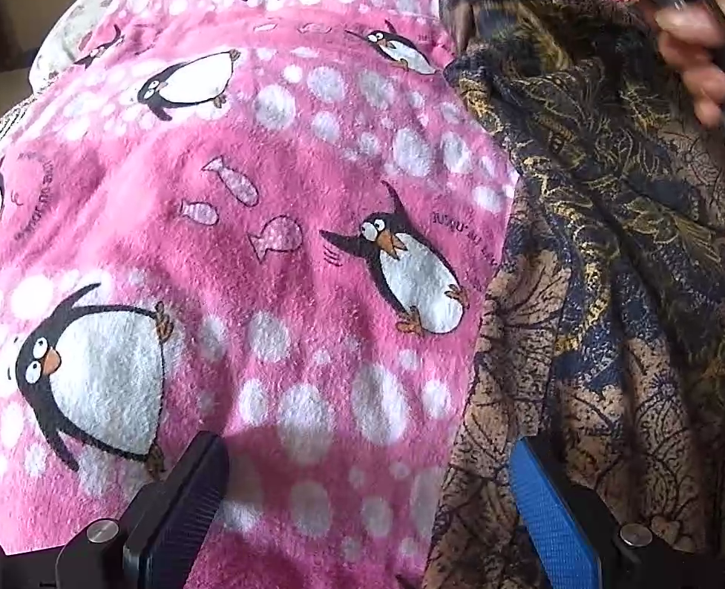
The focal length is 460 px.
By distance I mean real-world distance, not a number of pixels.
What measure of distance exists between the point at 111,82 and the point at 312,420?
0.196 meters

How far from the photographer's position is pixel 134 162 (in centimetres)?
15.6

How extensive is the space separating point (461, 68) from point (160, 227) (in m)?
0.166

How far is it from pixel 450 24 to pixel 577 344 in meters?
0.200

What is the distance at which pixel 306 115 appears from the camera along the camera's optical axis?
0.177 m

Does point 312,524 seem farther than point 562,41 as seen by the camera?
No

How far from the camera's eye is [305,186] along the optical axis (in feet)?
0.529

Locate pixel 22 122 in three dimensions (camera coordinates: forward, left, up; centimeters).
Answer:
(19.5, 19.3, 10.3)

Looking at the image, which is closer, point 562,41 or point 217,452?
point 217,452

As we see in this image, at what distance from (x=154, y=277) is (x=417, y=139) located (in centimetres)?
12.4

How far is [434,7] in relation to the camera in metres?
0.249

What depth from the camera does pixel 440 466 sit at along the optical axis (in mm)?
130

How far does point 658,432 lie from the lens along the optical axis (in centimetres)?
13.3

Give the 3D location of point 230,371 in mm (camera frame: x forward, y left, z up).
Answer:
(123, 37, -21)

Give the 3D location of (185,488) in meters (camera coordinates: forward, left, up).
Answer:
(0.086, 0.038, -0.041)

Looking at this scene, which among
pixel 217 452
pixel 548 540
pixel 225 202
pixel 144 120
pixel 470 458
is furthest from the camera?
pixel 144 120

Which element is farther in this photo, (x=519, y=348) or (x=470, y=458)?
(x=519, y=348)

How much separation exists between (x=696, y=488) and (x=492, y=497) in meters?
0.084

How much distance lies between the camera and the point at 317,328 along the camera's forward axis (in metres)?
0.137

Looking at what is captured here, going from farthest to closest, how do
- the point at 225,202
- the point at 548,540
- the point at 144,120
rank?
the point at 144,120 > the point at 225,202 > the point at 548,540

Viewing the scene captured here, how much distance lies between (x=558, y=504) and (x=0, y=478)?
0.448ft

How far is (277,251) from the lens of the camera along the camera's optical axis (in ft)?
0.475

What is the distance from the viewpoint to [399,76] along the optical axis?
0.206 metres
